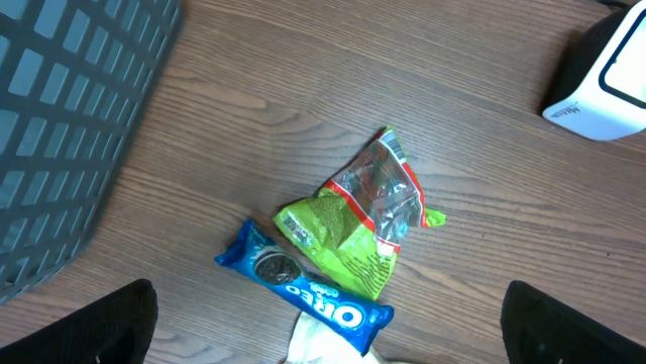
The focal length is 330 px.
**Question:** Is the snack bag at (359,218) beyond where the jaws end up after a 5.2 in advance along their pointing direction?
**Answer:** Yes.

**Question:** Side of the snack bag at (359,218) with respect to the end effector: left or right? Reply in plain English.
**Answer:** Compared with the jaws, the snack bag at (359,218) is off to the right.

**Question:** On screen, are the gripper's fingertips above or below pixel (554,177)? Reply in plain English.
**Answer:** The gripper's fingertips appear below pixel (554,177) in the 2D image.

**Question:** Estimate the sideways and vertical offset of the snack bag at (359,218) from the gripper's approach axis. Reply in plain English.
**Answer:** In gripper coordinates, pointing the fingers straight at the snack bag at (359,218) calls for a shift of 1.5 in to the right and 4.4 in down.

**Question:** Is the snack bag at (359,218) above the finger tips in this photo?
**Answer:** Yes.

